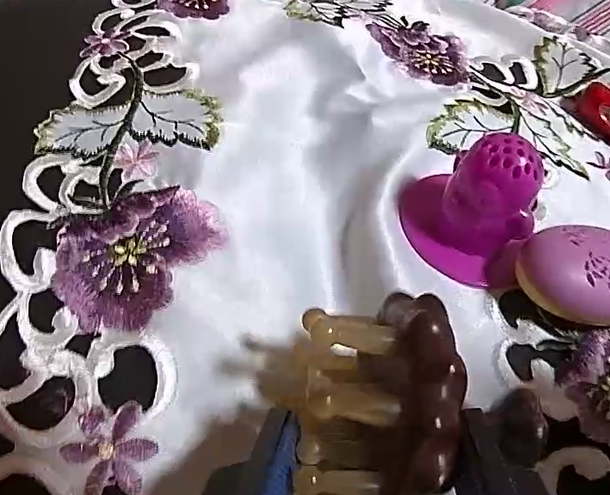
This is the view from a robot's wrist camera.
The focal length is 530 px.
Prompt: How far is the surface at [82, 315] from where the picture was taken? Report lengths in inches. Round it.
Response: 6in

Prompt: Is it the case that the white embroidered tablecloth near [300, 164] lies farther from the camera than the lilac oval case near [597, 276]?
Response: Yes

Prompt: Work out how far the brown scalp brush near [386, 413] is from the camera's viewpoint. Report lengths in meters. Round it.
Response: 0.11m

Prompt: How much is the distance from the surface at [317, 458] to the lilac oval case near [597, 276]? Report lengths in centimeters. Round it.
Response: 11cm

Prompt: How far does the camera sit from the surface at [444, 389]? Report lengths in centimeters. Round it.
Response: 11cm

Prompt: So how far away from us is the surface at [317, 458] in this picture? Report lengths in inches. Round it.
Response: 5in

